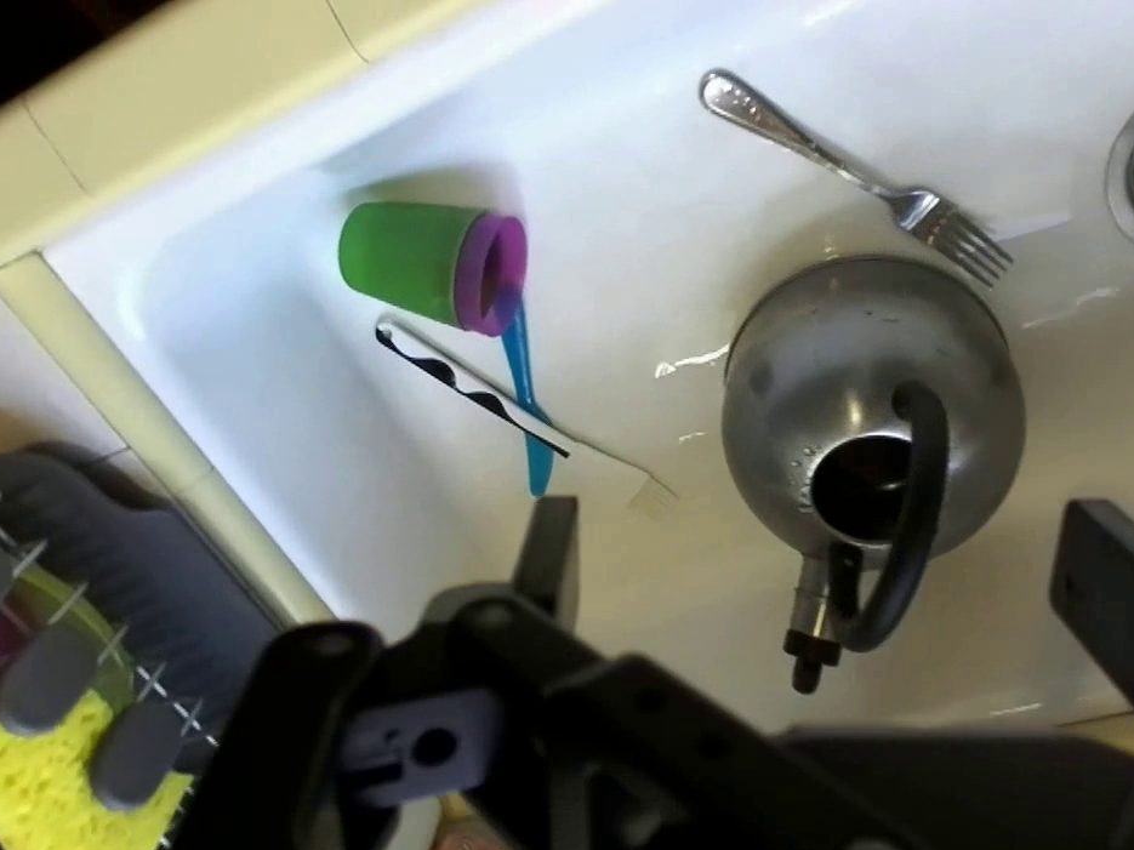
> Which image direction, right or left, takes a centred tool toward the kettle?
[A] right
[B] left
A
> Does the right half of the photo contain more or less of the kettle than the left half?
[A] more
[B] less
A
